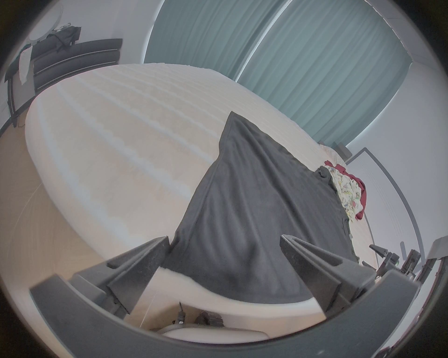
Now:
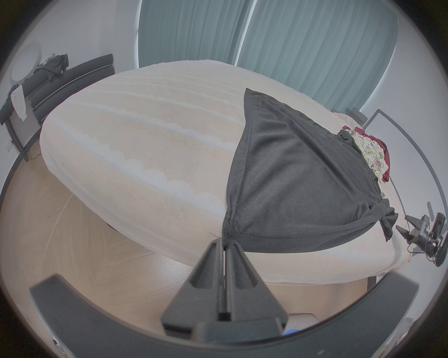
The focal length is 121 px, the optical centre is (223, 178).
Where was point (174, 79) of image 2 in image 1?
[161, 87]
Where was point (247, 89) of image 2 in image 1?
[231, 113]
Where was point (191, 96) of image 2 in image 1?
[166, 113]
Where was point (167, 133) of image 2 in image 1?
[121, 160]
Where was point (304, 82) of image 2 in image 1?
[297, 110]
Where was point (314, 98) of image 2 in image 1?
[304, 127]
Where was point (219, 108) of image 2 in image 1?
[189, 133]
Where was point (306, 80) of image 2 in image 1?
[299, 109]
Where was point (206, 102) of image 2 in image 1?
[177, 124]
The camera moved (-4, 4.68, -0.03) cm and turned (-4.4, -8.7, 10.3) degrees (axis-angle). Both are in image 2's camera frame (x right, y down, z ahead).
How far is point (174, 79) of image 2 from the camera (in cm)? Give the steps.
Same point in image 1: (161, 87)
Lens distortion: too large to triangulate
Estimated depth ≈ 30.0 cm
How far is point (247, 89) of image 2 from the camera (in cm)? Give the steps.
Same point in image 1: (231, 113)
Lens distortion: too large to triangulate
Estimated depth ≈ 34.3 cm
